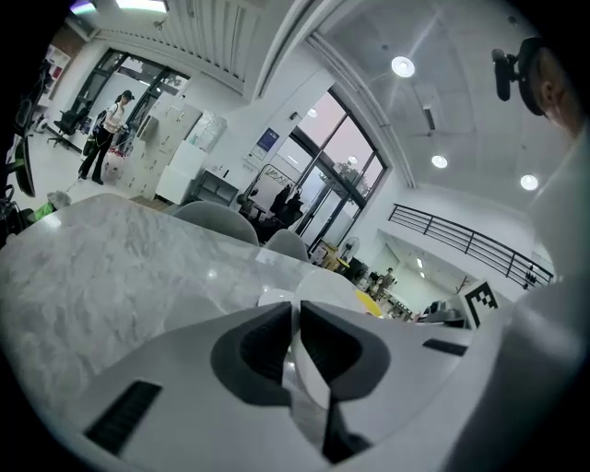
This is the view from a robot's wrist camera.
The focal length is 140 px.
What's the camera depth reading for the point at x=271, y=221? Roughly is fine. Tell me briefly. Close to 2.1m.
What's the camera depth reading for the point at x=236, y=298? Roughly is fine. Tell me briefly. Close to 0.2m.
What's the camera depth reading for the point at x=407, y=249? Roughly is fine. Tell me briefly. Close to 4.6m.
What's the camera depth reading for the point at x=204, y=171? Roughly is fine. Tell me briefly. Close to 2.3m.
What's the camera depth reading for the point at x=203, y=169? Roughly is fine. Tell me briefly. Close to 2.1m.
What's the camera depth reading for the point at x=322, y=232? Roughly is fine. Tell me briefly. Close to 4.4m.
